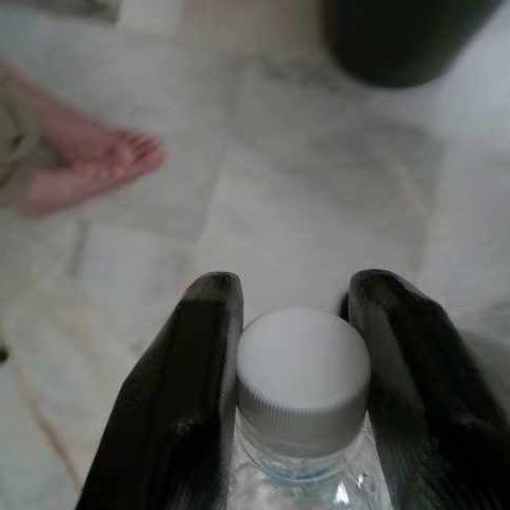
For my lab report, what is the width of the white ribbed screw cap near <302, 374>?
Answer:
2.4 centimeters.
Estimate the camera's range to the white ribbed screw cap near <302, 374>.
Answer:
7.9 centimeters.
